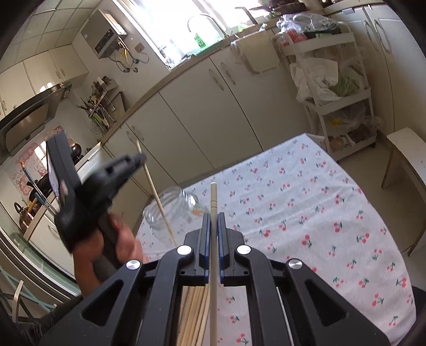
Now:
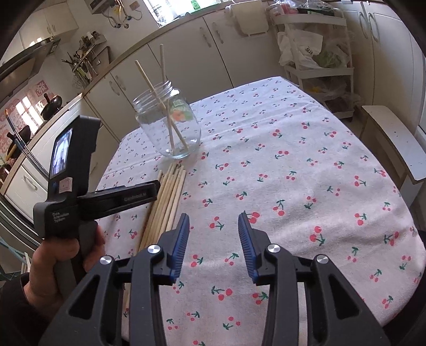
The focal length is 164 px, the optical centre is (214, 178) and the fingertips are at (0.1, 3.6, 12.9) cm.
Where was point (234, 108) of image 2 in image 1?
[259, 192]
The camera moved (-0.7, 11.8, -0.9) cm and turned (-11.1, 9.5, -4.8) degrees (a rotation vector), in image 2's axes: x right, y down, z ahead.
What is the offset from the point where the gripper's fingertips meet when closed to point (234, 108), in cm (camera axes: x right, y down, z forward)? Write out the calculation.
Same point in image 1: (259, 192)
Lens distortion: too large to triangulate
Estimated depth ≈ 31.5 cm
Right of the camera ≈ 4.1 cm
Down from the camera ≈ -14.4 cm
Offset = (right, down, depth) − fingertips = (4.1, -14.4, 31.5) − (0.1, 3.6, 12.9) = (4.0, -18.0, 18.6) cm
Between the fingers? no
